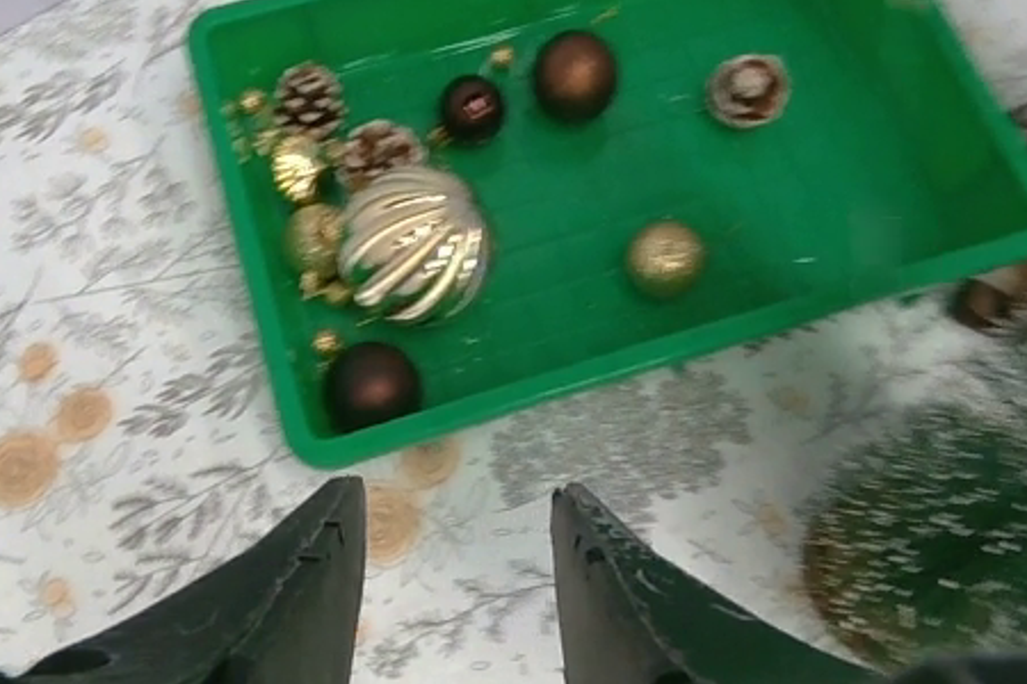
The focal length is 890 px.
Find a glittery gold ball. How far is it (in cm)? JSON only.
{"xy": [669, 254], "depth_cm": 43.1}
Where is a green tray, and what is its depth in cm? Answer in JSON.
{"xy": [891, 181], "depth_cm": 48.0}
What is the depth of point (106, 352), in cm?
45.8
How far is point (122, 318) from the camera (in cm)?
46.4
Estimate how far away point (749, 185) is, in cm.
48.1
